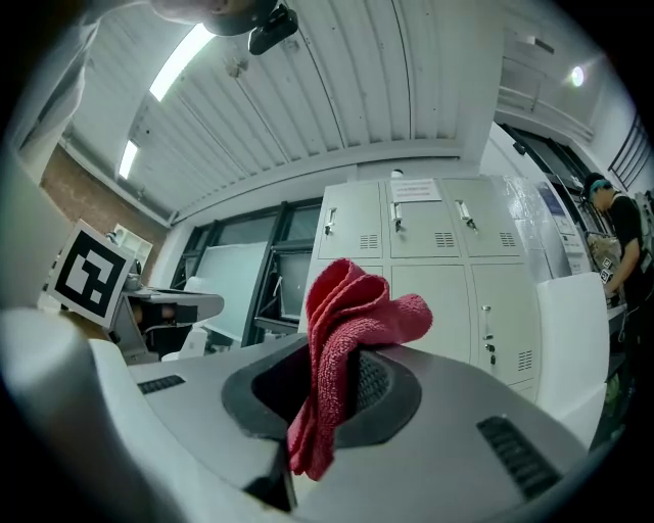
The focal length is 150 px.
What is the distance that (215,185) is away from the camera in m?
2.174

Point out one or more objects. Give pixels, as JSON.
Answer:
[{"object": "person", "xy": [621, 235]}]

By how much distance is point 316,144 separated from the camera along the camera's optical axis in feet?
5.023

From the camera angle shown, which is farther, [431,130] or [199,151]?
[199,151]

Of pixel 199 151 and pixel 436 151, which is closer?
pixel 436 151

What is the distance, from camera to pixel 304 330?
1.728ft

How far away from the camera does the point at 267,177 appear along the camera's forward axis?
1.867 meters

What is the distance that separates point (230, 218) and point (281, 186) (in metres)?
1.422

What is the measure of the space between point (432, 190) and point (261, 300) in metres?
1.664

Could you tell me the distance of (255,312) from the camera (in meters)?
1.453

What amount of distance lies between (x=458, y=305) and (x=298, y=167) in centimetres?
196.3

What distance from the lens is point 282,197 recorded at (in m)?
1.990

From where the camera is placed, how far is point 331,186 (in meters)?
0.814

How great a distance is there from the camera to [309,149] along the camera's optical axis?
5.249ft

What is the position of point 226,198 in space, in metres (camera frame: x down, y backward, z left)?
(-0.947, -2.132, 1.615)

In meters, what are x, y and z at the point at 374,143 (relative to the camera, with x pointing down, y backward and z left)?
(-1.241, -1.414, -0.514)

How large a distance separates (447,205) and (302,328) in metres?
0.769

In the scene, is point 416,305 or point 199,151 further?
point 199,151
